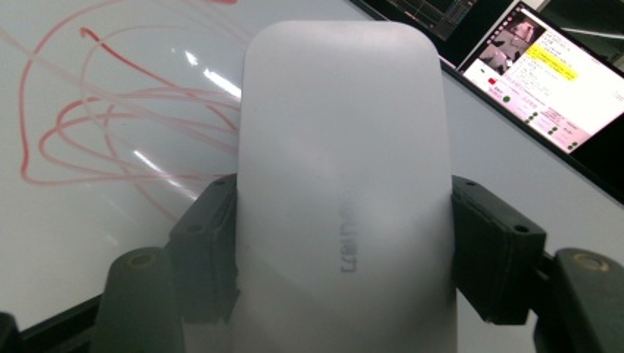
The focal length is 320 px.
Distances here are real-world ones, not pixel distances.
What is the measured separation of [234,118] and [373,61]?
57 millimetres

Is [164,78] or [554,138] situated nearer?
[164,78]

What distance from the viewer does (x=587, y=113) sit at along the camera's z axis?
4.266ft

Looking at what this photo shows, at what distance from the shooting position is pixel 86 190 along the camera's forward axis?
11.5 centimetres

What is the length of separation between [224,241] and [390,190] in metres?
0.05

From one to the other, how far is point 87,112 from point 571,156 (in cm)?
177.1

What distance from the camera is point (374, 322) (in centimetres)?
8.4

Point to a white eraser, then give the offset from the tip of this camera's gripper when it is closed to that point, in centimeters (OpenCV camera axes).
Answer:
(346, 183), offset (0.1, -0.7, -2.5)

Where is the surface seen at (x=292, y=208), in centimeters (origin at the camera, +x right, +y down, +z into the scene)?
(-0.5, 0.8, 8.7)

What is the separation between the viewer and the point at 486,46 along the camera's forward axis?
1.37 meters

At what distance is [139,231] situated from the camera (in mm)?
114

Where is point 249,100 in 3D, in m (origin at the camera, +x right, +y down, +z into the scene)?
(-0.018, -0.022, 0.091)

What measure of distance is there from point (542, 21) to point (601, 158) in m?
0.64

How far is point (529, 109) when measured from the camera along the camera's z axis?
4.550 feet

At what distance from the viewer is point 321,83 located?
92 mm

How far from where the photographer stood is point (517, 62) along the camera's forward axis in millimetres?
1337

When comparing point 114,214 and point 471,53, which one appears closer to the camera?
point 114,214

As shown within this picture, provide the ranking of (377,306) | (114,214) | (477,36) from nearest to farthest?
(377,306) < (114,214) < (477,36)
